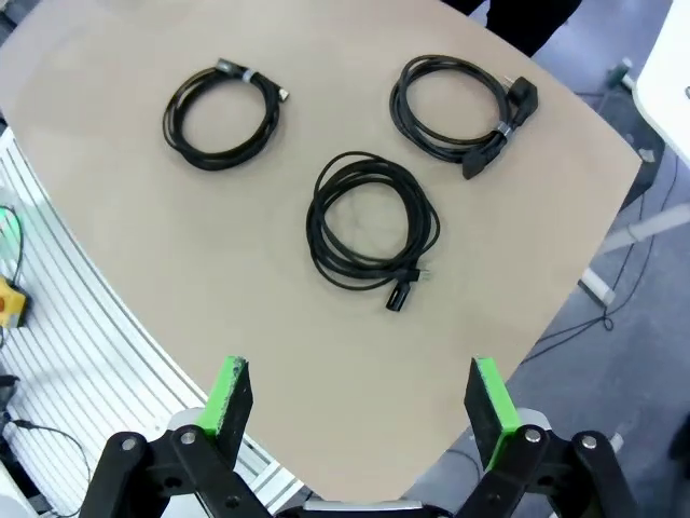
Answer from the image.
what is distance of the surface at (635, 353) to the camera
I need it in centimetres. Format: JSON Answer: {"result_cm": 119.6}
what is distance of the loosely looped coil located at (315, 231) to the camera
I need it in centimetres. Format: JSON Answer: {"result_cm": 41.5}
what is distance of the surface at (189, 167) to the camera
I need it in centimetres. Format: JSON Answer: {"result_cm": 45.1}
